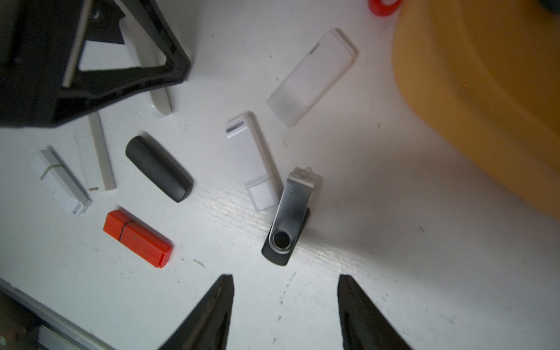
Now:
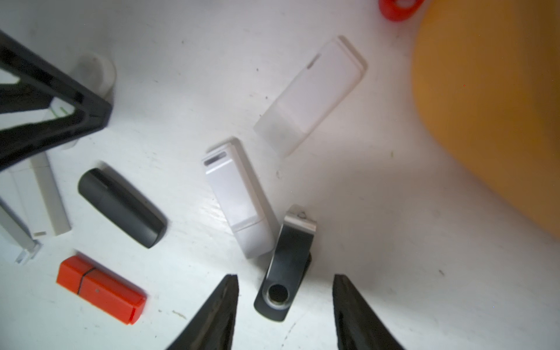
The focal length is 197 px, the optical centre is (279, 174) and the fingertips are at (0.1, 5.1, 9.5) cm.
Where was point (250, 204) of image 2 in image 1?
[261, 165]
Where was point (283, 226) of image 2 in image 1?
[286, 185]
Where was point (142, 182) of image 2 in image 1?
[175, 148]
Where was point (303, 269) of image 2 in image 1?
[302, 220]
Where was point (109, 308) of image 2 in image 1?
[143, 253]
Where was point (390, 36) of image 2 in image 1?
[377, 28]
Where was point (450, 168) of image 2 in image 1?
[428, 137]
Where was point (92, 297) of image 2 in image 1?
[130, 243]
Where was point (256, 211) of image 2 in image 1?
[266, 170]
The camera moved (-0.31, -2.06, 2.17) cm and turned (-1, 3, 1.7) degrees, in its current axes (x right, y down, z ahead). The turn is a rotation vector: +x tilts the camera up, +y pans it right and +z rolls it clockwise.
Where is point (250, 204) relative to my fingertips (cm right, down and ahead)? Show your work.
Match in image 1: (261, 165)
Lens distortion: small
Without the rotation = (261, 165) rotated by (1, -3, -1.7) degrees = (250, 162)
Disparity in y = 162 − 204 = -42 px
Pixels from centre = 162 − 174 = -12 px
Depth = (focal length × move down − pixels from centre × move ahead) ÷ disparity = (197 × (-2.06) − (-12) × 2.17) ÷ (-42) = (-405.82 − (-26.04)) ÷ (-42) = -379.78 ÷ (-42) = 9.0 cm
Right of the camera = (x − centre x) × depth ÷ focal length = (250 − 279) × 9.0 ÷ 197 = -1.3 cm
Down from the camera = (y − centre y) × depth ÷ focal length = (204 − 174) × 9.0 ÷ 197 = 1.4 cm
Offset = (right, down, depth) − fingertips = (-1.3, 1.4, 9.0) − (0.1, 5.1, 9.5) = (-1.4, -3.7, -0.5) cm
Would the fingertips close on that exact spot? no
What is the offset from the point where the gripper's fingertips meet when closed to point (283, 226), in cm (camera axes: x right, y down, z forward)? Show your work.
Match in image 1: (286, 185)
Lens distortion: small
Without the rotation = (286, 185) rotated by (1, -3, -1.7) degrees = (276, 181)
Disparity in y = 181 − 226 = -45 px
Pixels from centre = 181 − 174 = 7 px
Depth = (focal length × move down − pixels from centre × move ahead) ÷ disparity = (197 × (-2.06) − 7 × 2.17) ÷ (-45) = (-405.82 − 15.19) ÷ (-45) = -421.01 ÷ (-45) = 9.4 cm
Right of the camera ≈ 0.2 cm
Down from the camera ≈ 2.3 cm
Offset = (right, down, depth) − fingertips = (0.2, 2.3, 9.4) − (0.1, 5.1, 9.5) = (0.1, -2.8, -0.1) cm
Would the fingertips close on that exact spot? no
